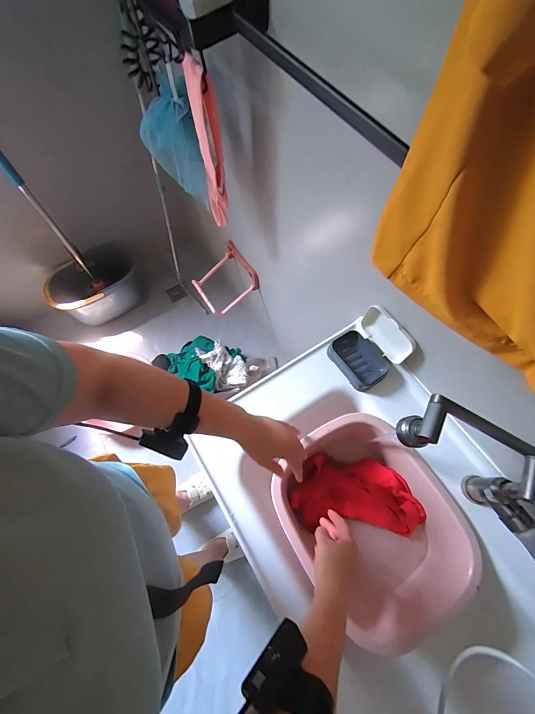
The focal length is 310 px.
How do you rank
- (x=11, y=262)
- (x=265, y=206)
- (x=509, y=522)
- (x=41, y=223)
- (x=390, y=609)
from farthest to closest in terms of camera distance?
(x=11, y=262) → (x=41, y=223) → (x=265, y=206) → (x=390, y=609) → (x=509, y=522)

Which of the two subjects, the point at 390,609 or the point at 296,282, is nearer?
the point at 390,609

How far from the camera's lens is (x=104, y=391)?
365 millimetres

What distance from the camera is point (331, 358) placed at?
0.684 metres

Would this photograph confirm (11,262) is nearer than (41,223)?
No

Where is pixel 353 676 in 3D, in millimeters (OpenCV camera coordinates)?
(169, 631, 614)

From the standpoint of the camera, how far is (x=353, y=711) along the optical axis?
22.84 inches

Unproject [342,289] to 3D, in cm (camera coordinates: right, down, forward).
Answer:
(32.2, -28.9, 133.3)

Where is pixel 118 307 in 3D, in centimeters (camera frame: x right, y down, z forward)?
(-74.6, -24.7, 155.0)

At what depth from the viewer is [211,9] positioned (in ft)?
1.614

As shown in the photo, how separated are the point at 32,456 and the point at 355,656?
30.01 inches

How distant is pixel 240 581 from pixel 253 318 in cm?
109.0

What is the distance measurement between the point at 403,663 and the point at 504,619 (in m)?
0.205

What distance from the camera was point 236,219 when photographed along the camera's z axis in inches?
46.09

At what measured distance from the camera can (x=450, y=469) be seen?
592 millimetres

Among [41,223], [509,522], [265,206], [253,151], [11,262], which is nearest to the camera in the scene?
[509,522]

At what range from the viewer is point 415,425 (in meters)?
0.467

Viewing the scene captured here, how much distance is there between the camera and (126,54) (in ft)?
2.824

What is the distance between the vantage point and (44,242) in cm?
132.2

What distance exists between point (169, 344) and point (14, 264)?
748mm

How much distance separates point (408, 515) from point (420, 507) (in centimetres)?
3.0

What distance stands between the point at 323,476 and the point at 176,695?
3.225ft

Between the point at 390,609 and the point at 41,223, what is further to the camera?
the point at 41,223
